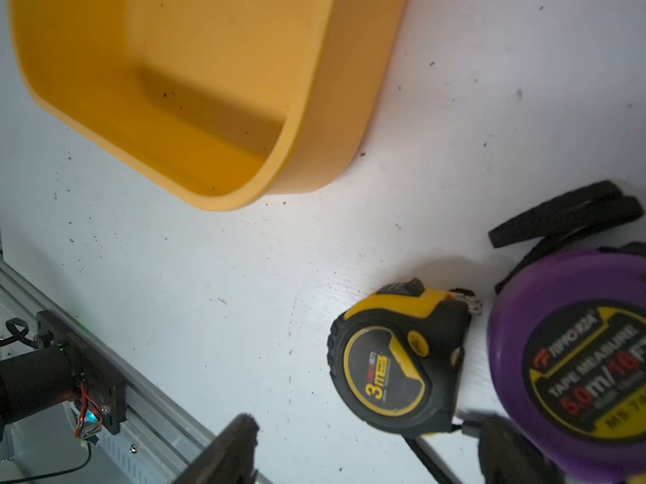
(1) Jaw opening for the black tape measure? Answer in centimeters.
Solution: 5.7 centimeters
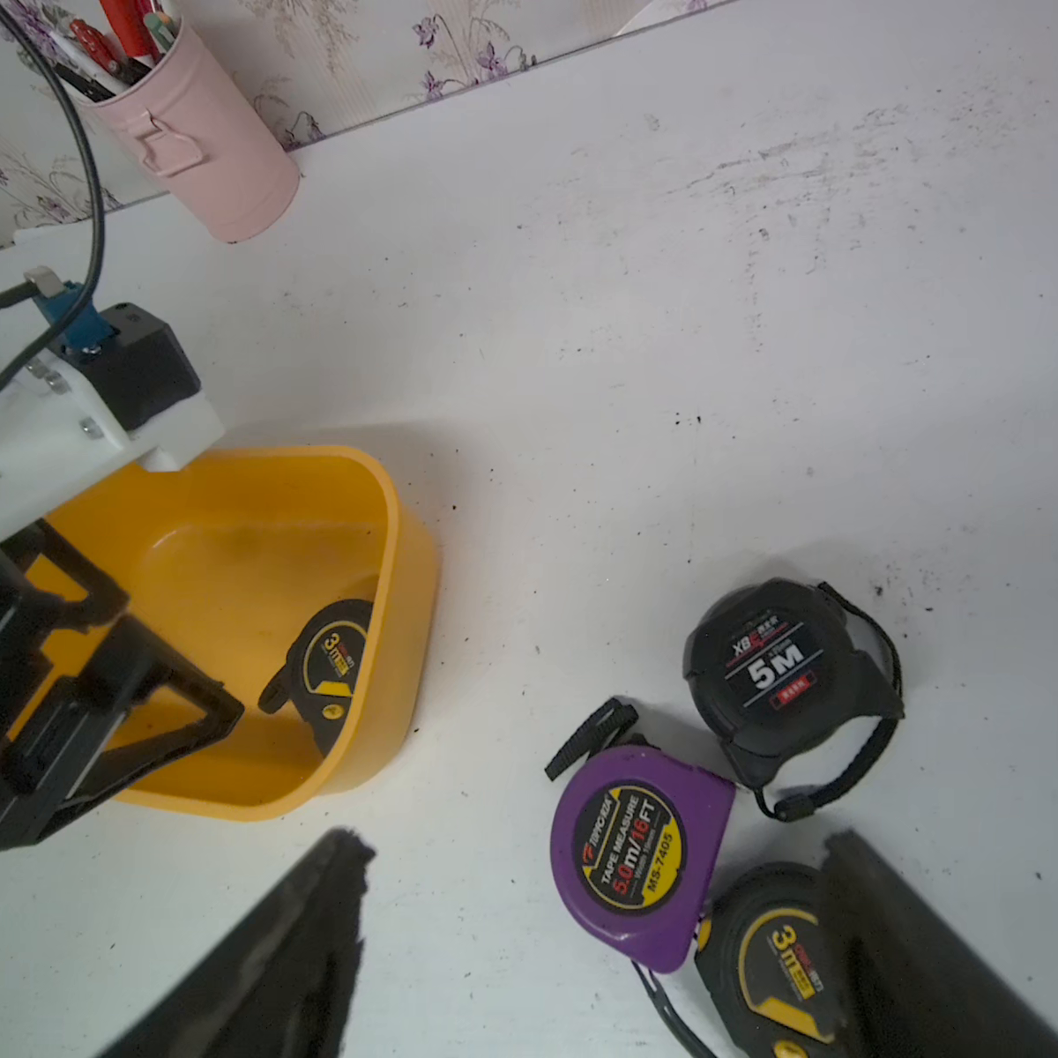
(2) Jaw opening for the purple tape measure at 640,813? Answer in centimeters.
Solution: 8.7 centimeters
